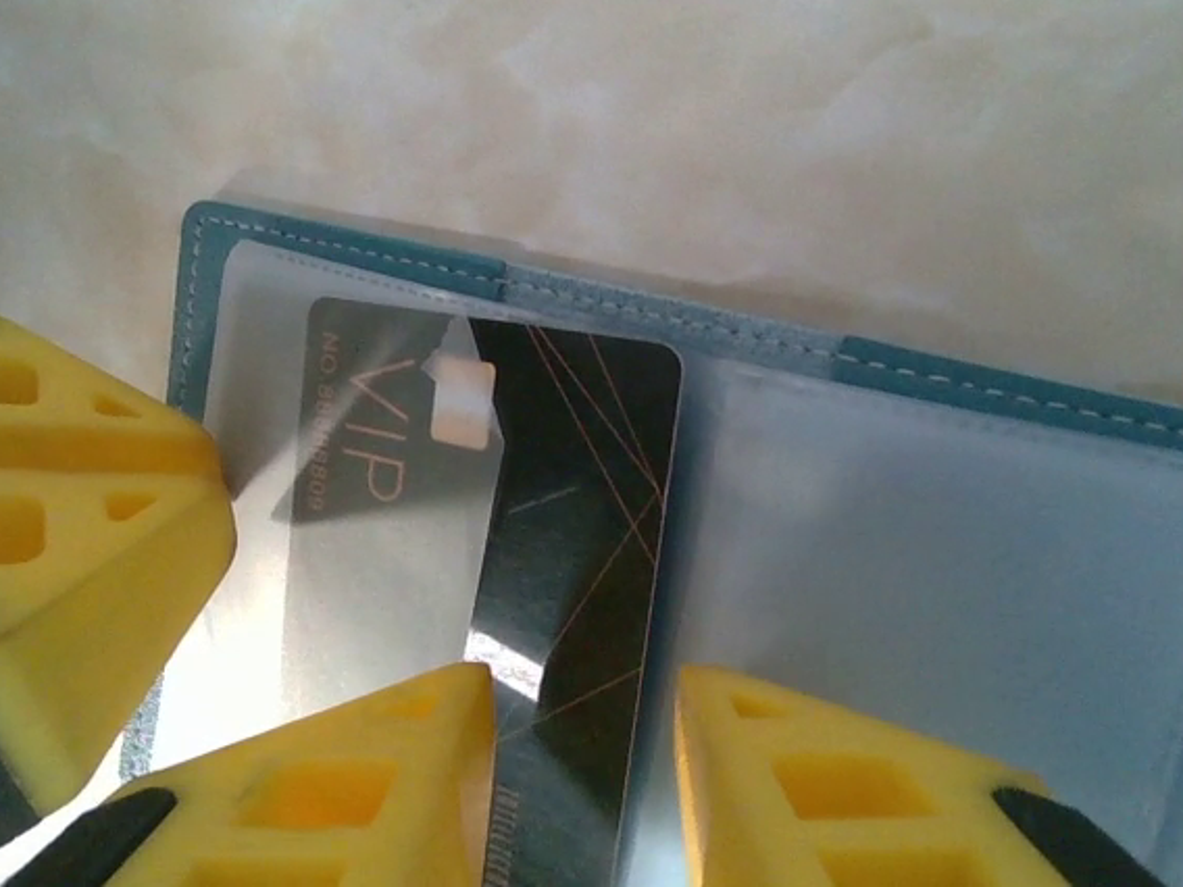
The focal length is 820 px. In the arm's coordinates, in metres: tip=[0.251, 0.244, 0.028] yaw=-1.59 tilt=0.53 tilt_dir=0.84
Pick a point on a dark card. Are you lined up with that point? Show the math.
Dark card: at (582, 492)
Going straight down, the gripper lands at: (613, 675)
Gap right in the image ≈ -0.004 m
Gap up in the image ≈ 0.023 m
Image right, in the arm's axes = (cos(yaw), sin(yaw)) = (cos(-1.59), sin(-1.59)) = (-0.019, -1.000)
Image up, in the arm's axes = (-sin(yaw), cos(yaw)) = (1.000, -0.019)
Move = gap right * image right + gap up * image up = -0.004 * (-0.019, -1.000) + 0.023 * (1.000, -0.019) = (0.023, 0.004) m
Goal = tip + move = (0.251, 0.244) + (0.023, 0.004) = (0.274, 0.248) m
Distance to move = sqrt(0.023^2 + 0.004^2) = 0.023 m
Lined up (within 0.02 m)? 0.023 >= 0.02, so no
